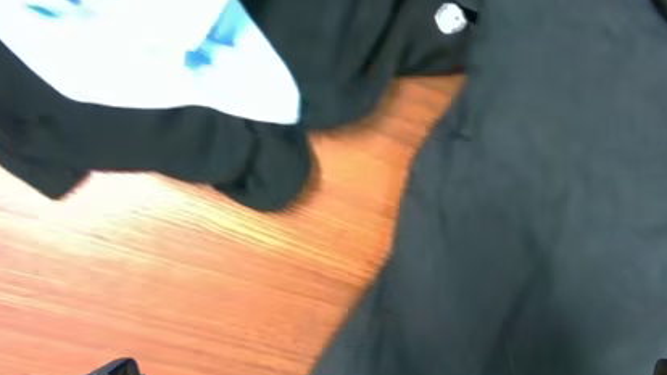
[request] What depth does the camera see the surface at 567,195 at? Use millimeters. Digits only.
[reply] 373
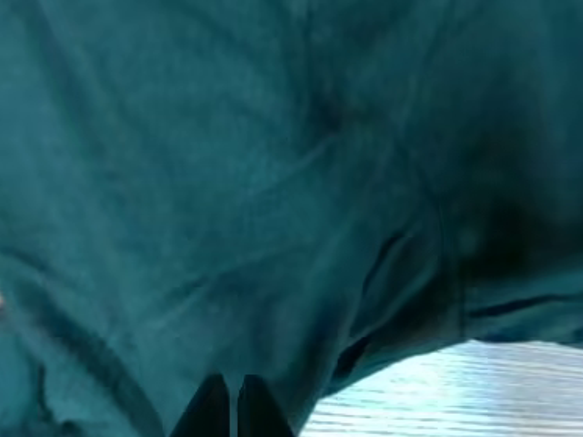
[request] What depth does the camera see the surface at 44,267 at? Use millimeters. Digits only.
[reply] 157
